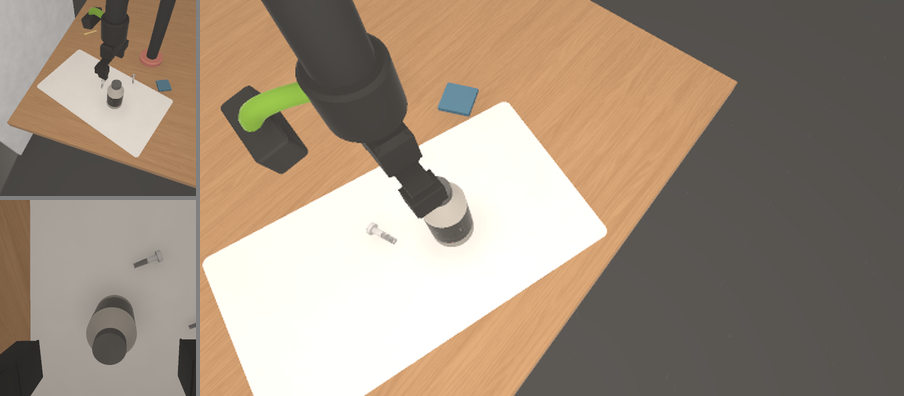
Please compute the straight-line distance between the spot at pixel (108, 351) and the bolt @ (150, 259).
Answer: 133 millimeters
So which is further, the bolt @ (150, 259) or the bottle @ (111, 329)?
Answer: The bolt
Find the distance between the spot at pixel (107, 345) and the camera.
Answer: 175 millimeters
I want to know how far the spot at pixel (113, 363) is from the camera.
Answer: 178 millimeters
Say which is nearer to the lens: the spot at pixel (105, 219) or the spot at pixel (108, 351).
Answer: The spot at pixel (108, 351)
